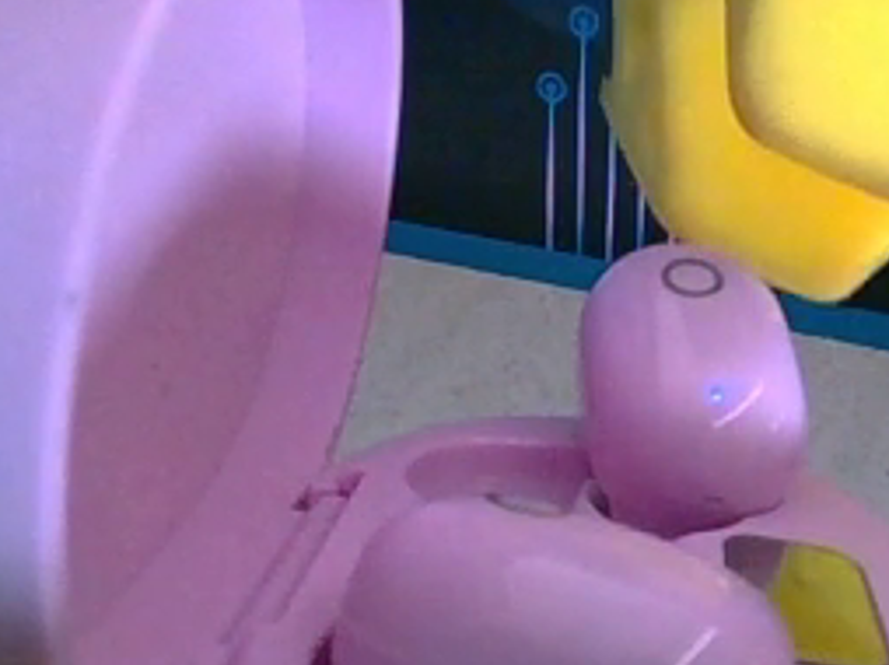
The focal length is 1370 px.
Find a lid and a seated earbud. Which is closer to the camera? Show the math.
Lid: at (75, 292), depth ≈ 5.7 cm
Seated earbud: at (698, 414), depth ≈ 9.0 cm
Depths: 5.7 < 9.0
Answer: lid
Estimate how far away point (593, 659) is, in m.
0.065
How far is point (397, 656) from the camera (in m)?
0.067
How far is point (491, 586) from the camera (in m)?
0.067
